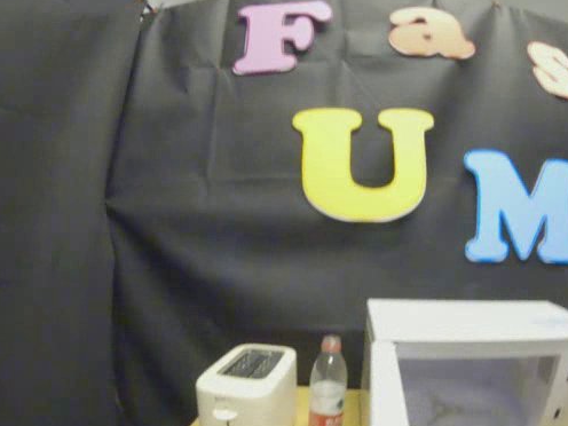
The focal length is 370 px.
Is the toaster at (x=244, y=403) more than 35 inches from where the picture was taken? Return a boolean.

False

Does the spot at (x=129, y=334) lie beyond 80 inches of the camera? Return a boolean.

False

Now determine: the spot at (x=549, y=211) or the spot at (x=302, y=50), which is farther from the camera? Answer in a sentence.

Of the spot at (x=549, y=211) and the spot at (x=302, y=50), the one sitting further away is the spot at (x=302, y=50).

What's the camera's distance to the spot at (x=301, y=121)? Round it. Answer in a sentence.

Along the camera's viewing axis, the spot at (x=301, y=121) is 37 inches out.

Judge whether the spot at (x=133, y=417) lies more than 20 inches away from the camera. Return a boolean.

True

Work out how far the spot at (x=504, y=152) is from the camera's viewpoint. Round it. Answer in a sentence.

The spot at (x=504, y=152) appears at a camera distance of 34 inches.

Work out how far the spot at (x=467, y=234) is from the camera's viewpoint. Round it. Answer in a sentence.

The estimated depth of the spot at (x=467, y=234) from the camera is 33 inches.

